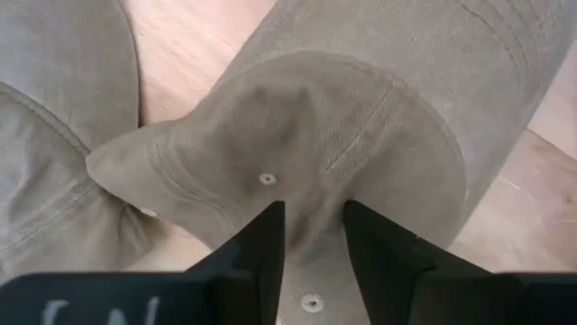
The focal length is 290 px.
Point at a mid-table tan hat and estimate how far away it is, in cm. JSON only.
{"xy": [367, 107], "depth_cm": 9.8}
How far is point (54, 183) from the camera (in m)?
0.14
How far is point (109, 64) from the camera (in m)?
0.16
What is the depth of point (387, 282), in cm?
7.0
